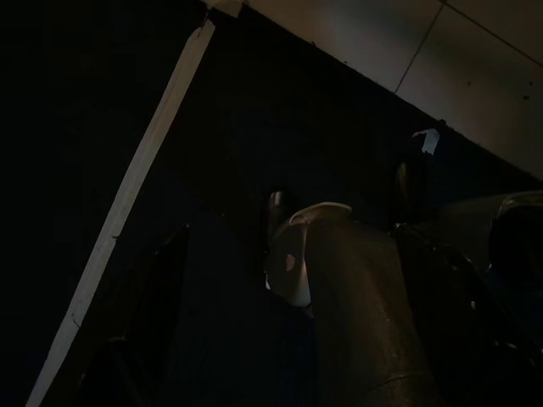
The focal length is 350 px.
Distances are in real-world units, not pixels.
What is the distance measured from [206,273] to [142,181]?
0.683 feet

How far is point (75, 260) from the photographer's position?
639 mm

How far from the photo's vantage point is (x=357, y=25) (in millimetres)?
613

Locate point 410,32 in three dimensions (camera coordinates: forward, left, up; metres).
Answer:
(0.624, -0.247, 0.309)

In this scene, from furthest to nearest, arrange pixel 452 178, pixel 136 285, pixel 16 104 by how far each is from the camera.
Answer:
1. pixel 452 178
2. pixel 16 104
3. pixel 136 285

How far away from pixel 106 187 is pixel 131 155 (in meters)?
0.07

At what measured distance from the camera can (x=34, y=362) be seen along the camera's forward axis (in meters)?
0.66

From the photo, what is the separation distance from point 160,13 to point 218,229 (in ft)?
1.27

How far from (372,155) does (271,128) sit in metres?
0.20

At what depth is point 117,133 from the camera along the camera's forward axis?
61.0 cm

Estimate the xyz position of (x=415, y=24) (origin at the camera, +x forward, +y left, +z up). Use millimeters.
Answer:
(623, -255, 324)

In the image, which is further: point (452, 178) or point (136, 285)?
point (452, 178)

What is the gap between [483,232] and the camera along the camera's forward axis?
41.8 cm

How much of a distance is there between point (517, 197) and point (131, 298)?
0.44 m

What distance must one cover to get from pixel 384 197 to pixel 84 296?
60.4 cm

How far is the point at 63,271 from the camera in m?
0.64

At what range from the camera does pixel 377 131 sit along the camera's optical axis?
0.65m

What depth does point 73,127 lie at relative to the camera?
1.978 feet

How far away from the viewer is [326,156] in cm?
64.8

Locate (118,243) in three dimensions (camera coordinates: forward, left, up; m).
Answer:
(0.642, 0.290, -0.077)

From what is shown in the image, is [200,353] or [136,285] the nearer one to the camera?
[136,285]

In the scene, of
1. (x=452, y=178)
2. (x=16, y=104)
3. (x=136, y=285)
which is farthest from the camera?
(x=452, y=178)

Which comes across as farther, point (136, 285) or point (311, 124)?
point (311, 124)
